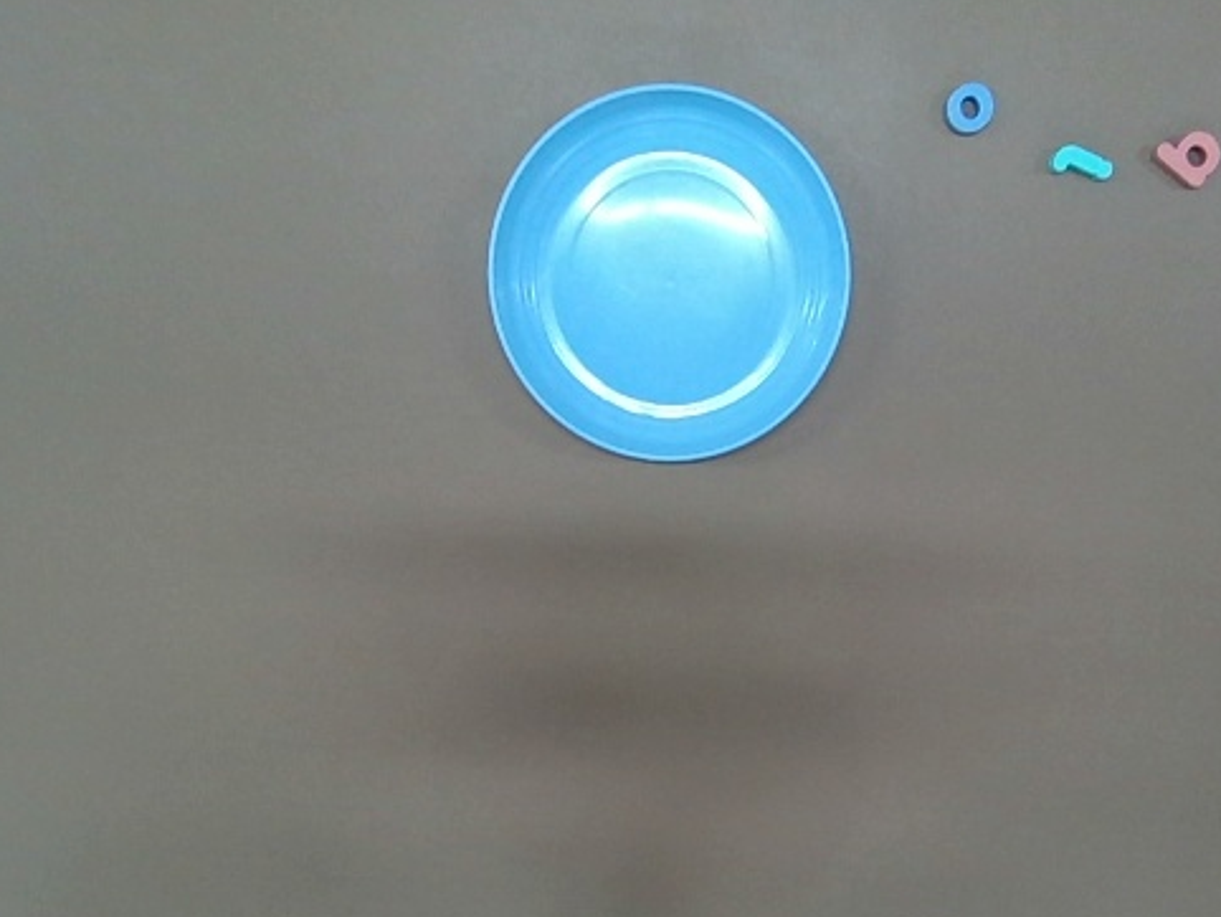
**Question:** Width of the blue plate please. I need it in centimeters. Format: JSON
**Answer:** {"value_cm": 19.7}

